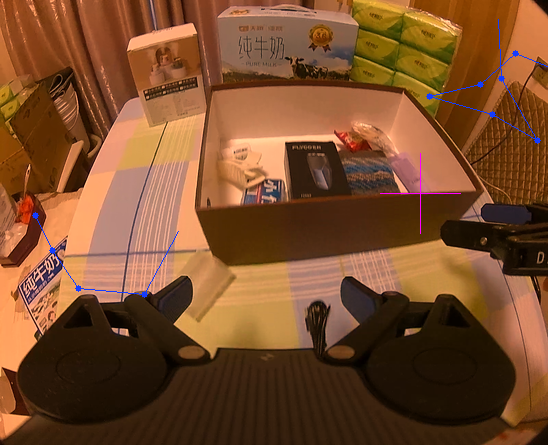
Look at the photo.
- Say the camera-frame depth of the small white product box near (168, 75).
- roughly 40.2 cm
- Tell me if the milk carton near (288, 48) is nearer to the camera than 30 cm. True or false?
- false
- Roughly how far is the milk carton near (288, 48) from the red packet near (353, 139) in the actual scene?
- roughly 22.5 cm
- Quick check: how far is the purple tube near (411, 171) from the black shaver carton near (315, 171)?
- roughly 17.9 cm
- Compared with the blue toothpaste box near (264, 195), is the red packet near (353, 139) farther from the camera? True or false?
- true
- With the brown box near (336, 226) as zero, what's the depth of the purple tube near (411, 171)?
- roughly 11.7 cm
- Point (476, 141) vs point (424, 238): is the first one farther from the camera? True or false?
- true
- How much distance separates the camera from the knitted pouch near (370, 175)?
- roughly 37.1 cm
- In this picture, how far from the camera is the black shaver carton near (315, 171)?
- roughly 33.9 cm
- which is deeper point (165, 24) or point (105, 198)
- point (165, 24)
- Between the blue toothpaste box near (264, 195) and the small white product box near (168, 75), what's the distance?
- roughly 30.8 cm
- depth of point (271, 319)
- roughly 27.6 cm
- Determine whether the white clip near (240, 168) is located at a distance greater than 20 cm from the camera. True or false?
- true
